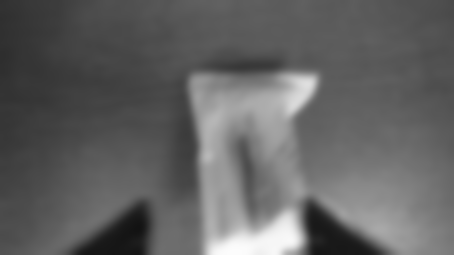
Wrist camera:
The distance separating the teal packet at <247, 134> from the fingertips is 4.2 cm.
